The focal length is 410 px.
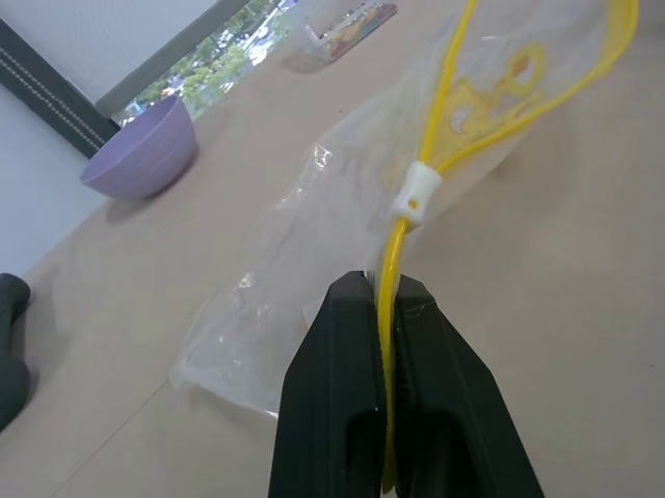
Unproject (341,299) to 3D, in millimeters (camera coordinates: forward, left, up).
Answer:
(74, -2, -9)

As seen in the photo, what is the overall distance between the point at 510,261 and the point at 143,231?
0.34 m

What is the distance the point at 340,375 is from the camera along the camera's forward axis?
0.06 metres

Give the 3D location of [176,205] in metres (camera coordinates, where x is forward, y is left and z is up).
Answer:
(0.376, 0.144, 0.041)

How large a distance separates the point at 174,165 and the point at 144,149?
34mm

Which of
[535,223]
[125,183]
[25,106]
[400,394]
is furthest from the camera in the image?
[25,106]

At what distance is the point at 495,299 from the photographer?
12.7 centimetres

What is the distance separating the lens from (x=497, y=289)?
12.9 cm

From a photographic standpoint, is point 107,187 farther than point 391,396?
Yes

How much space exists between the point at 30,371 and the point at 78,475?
161mm

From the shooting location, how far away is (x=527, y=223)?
137 millimetres

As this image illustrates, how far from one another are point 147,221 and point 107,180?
5.2 centimetres

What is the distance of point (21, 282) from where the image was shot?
1.319ft

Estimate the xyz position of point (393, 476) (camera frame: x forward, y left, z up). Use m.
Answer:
(0.067, -0.010, -0.038)

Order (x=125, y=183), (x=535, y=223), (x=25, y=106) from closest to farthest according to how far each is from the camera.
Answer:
(x=535, y=223), (x=125, y=183), (x=25, y=106)

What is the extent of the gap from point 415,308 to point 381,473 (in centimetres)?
2.7

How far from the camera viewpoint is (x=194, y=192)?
0.37 metres

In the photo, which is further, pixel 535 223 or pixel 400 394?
pixel 535 223

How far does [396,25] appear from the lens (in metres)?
0.36

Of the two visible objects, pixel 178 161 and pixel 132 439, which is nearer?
pixel 132 439

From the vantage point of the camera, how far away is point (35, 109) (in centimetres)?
60.9

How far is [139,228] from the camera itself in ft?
1.28

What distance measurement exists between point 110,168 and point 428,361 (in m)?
0.39
